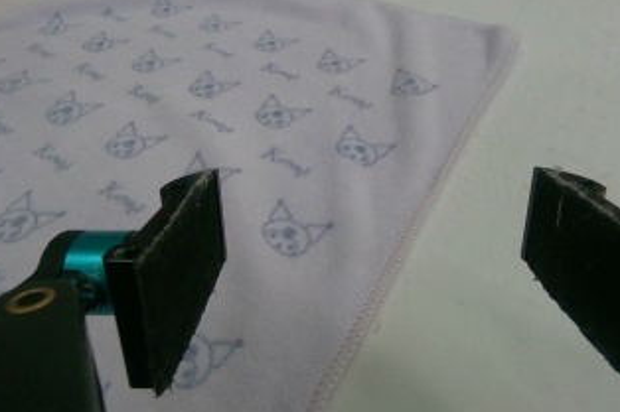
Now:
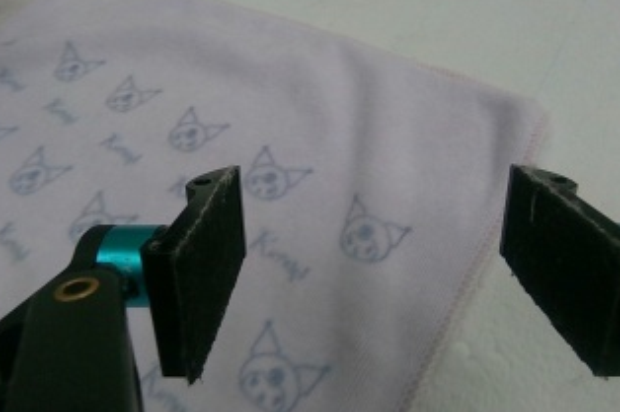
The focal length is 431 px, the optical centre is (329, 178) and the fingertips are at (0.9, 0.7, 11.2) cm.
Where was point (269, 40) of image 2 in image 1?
out of view
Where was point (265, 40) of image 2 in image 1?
out of view
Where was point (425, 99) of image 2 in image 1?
[437, 28]
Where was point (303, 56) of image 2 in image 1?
[346, 5]
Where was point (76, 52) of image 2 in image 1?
out of view
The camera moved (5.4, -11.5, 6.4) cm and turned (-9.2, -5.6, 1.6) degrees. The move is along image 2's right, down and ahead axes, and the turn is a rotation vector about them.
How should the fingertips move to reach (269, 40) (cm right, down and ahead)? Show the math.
In image 1: out of view, so can't triangulate
Estimated depth ~ 24.7 cm
Right of the camera = (x - centre x) * depth / focal length = (269 - 329) * 24.7 / 431 = -3.4 cm
Down from the camera = (y - centre y) * depth / focal length = (40 - 178) * 24.7 / 431 = -7.9 cm
Offset = (right, down, depth) - fingertips = (-3.4, -7.9, 24.7) - (0.9, 0.7, 11.2) = (-4.3, -8.6, 13.5) cm
Between the fingers? no
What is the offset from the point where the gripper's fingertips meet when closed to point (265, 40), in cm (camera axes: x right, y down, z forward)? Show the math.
In image 1: out of view, so can't triangulate
Estimated depth ~ 24.8 cm
Right of the camera = (x - centre x) * depth / focal length = (265 - 329) * 24.8 / 431 = -3.7 cm
Down from the camera = (y - centre y) * depth / focal length = (40 - 178) * 24.8 / 431 = -7.9 cm
Offset = (right, down, depth) - fingertips = (-3.7, -7.9, 24.8) - (0.9, 0.7, 11.2) = (-4.6, -8.6, 13.6) cm
Between the fingers? no
